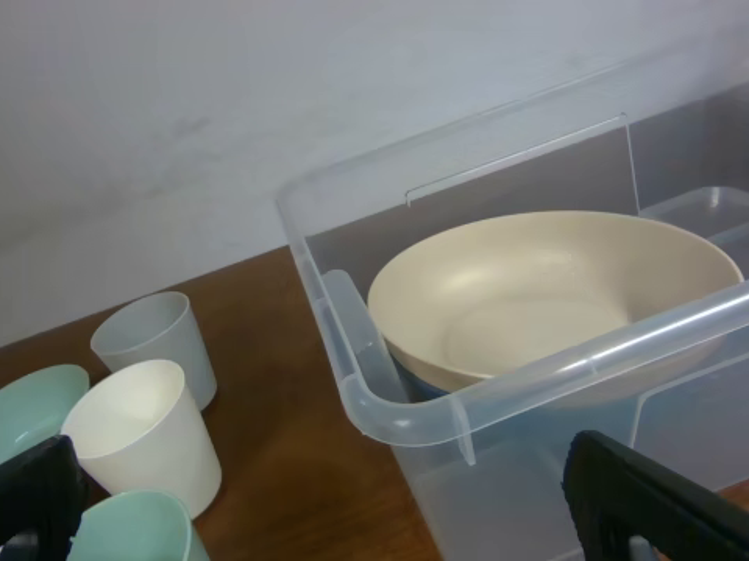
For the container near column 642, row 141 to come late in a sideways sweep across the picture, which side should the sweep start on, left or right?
left

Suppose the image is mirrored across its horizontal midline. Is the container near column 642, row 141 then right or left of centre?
right

